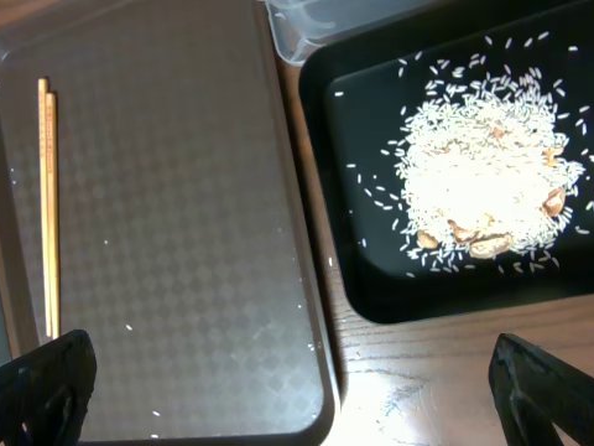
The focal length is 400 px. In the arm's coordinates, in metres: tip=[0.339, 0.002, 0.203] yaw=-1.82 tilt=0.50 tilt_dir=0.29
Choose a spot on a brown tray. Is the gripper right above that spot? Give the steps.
Brown tray: at (189, 291)
Spot straight below the gripper: (365, 267)
Gap right in the image ≈ -0.145 m
Gap up in the image ≈ -0.026 m
Image right, in the arm's axes = (cos(yaw), sin(yaw)) = (cos(-1.82), sin(-1.82)) = (-0.247, -0.969)
Image up, in the arm's axes = (-sin(yaw), cos(yaw)) = (0.969, -0.247)
Move = gap right × image right + gap up × image up = -0.145 × (-0.247, -0.969) + (-0.026) × (0.969, -0.247) = (0.011, 0.147) m
Goal = tip + move = (0.339, 0.002) + (0.011, 0.147) = (0.350, 0.149) m
Distance to move = √(0.011² + 0.147²) = 0.147 m
Lined up (within 0.02 m)? 0.147 ≥ 0.02, so no
